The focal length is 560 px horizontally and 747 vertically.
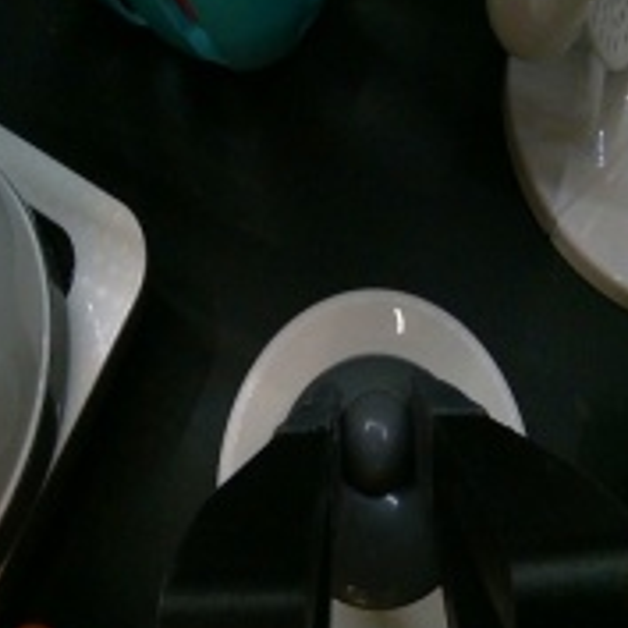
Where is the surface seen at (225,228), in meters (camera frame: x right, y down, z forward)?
(-0.034, -0.024, 0.216)

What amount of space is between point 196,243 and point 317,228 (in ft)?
0.151

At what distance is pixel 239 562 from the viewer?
0.246 ft

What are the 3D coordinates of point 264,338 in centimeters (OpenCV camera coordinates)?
(-1.8, 0.7, 20.1)

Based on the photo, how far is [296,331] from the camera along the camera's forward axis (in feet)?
0.614

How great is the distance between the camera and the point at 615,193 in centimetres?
19.1

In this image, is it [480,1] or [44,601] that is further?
[480,1]

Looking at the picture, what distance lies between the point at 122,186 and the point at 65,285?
0.189 feet

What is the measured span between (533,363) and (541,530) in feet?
0.396

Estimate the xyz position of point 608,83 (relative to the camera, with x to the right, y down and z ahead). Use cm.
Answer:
(10.7, -6.3, 19.6)

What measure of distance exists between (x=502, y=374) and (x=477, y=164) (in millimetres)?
63

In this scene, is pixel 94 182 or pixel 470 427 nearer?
pixel 470 427

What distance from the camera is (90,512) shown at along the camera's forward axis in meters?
0.190

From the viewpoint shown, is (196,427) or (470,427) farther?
(196,427)

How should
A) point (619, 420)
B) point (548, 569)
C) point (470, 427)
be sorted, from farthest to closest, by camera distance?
point (619, 420)
point (470, 427)
point (548, 569)

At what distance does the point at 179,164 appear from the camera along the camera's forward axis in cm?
22.7

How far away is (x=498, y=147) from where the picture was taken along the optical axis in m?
0.212

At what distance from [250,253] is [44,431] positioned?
85 millimetres

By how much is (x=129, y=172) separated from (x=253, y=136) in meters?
0.051

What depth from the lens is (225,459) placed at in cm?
18.0

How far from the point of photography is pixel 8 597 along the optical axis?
0.176 metres

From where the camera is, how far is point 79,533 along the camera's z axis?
0.619 feet

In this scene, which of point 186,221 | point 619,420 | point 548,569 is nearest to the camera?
point 548,569
